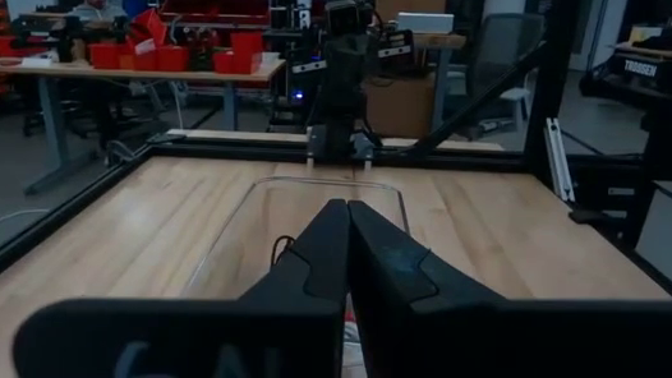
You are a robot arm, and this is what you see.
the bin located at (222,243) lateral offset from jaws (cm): left 13
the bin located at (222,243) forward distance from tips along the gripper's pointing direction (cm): 35
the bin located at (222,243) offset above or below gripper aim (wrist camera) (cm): down 23
